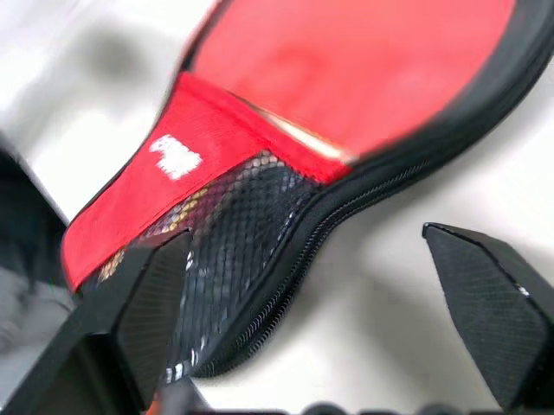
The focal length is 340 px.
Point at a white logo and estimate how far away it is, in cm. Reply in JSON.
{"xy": [177, 160], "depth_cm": 17.3}
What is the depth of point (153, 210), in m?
0.167
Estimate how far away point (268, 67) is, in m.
0.174
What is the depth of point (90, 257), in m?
0.173
